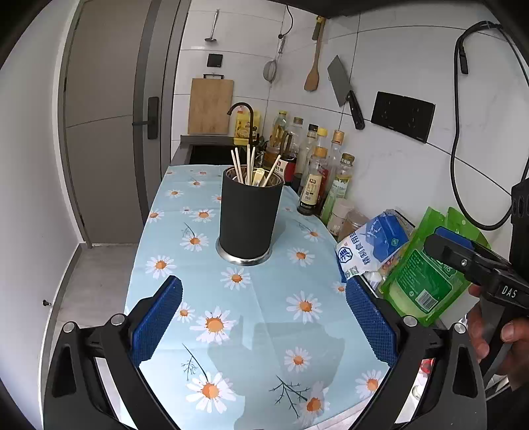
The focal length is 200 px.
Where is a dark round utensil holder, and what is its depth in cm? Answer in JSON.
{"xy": [248, 209], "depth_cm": 33.1}
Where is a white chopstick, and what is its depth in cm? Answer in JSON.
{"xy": [270, 175], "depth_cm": 38.2}
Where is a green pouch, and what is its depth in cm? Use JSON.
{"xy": [421, 287], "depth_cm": 27.4}
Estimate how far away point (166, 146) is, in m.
1.150
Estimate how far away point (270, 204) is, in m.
0.342
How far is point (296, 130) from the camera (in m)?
0.681
